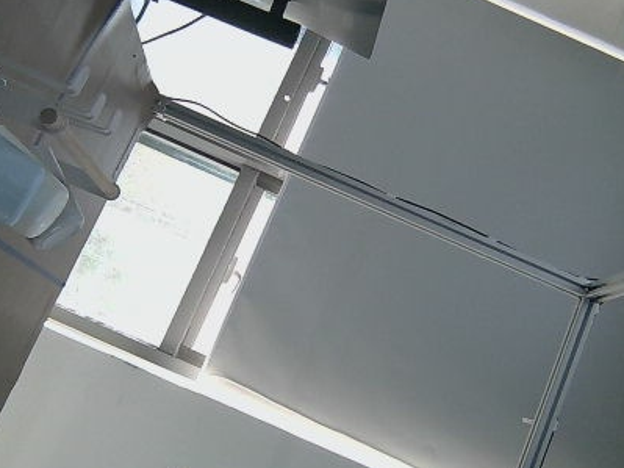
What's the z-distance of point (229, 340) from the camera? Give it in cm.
246.6 centimeters
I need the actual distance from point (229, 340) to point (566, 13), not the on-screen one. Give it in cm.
166.7 centimeters
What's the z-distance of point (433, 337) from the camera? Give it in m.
2.484 meters
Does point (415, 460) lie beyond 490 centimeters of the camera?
no
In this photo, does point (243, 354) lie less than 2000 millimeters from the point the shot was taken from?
no
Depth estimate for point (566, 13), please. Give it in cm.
269.0 centimeters
